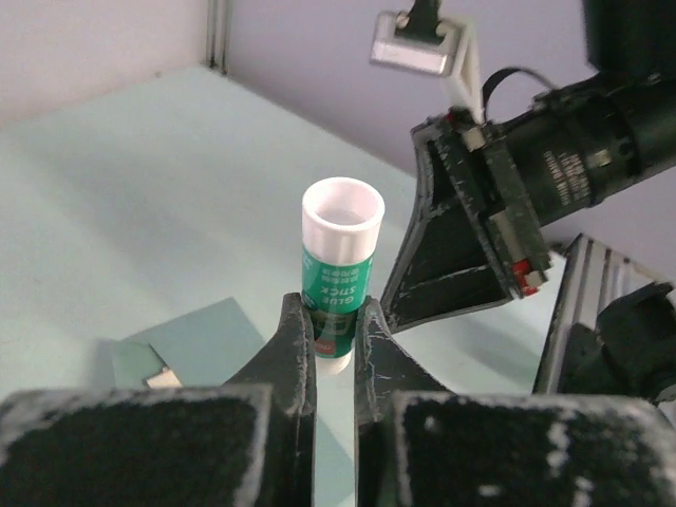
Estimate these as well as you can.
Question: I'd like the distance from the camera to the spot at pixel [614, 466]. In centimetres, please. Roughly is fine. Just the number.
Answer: 3

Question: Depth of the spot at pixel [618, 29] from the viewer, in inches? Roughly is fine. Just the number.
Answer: 7

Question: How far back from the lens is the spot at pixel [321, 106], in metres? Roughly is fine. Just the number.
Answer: 0.83

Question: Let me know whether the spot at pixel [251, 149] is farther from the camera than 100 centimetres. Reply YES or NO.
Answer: NO

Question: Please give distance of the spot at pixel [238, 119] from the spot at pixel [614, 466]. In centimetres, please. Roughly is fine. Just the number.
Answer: 75

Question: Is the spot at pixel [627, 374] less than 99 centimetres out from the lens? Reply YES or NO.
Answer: YES

